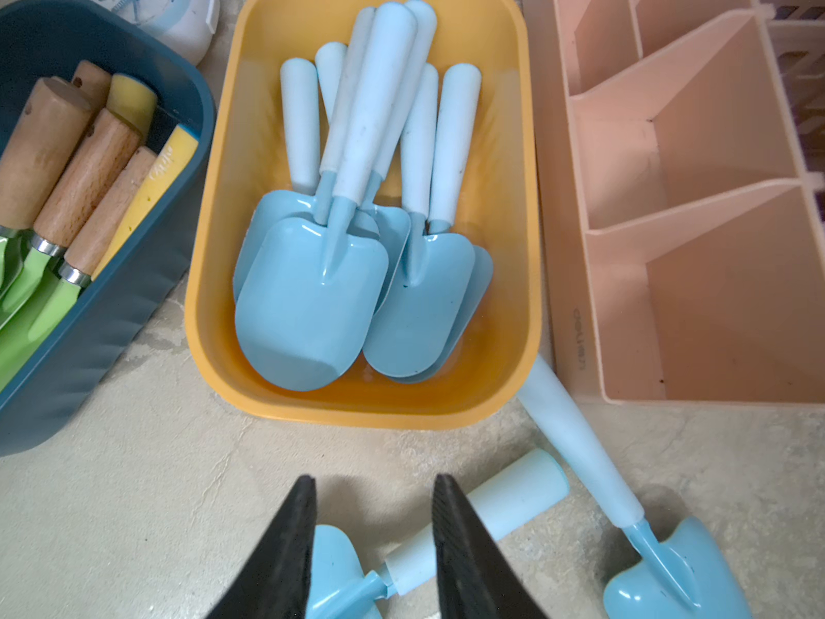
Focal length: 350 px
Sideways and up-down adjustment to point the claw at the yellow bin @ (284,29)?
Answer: 6 centimeters to the left and 14 centimeters up.
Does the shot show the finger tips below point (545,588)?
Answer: No.
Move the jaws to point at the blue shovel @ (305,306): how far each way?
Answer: 4 centimeters to the left and 0 centimeters up.
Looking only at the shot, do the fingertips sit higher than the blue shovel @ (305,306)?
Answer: No.
